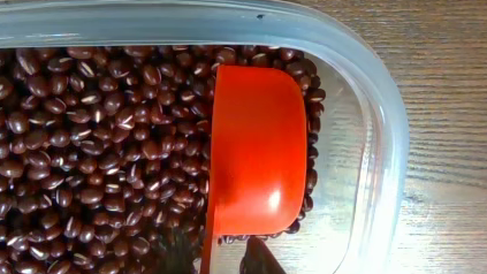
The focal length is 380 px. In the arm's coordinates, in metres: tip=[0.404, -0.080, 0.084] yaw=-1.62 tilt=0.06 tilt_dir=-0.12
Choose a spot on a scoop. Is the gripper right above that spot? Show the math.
Scoop: at (260, 135)
Going straight down, the gripper lands at: (222, 215)
Gap right in the image ~ 0.011 m
Gap up in the image ~ 0.023 m
Image right, in the arm's axes = (cos(yaw), sin(yaw)) = (cos(-1.62), sin(-1.62)) = (-0.049, -0.999)
Image up, in the arm's axes = (-sin(yaw), cos(yaw)) = (0.999, -0.049)
Move = gap right * image right + gap up * image up = 0.011 * (-0.049, -0.999) + 0.023 * (0.999, -0.049) = (0.022, -0.012) m
New position = tip + move = (0.404, -0.080) + (0.022, -0.012) = (0.426, -0.092) m
Distance to move = sqrt(0.022**2 + (-0.012)**2) = 0.025 m
Lined up (within 0.02 m)? 0.025 >= 0.02, so no
